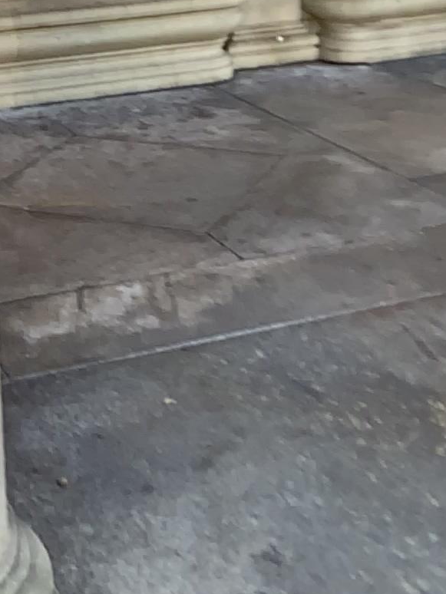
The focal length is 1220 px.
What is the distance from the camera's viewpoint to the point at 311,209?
454 centimetres

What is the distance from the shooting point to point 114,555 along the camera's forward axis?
2.63 metres

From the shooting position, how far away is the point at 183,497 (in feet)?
9.30

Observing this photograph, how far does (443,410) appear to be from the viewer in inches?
126

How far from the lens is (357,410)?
3.20m

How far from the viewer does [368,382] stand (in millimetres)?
3345

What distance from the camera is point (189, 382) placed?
10.9 feet

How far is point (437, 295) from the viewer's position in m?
3.85
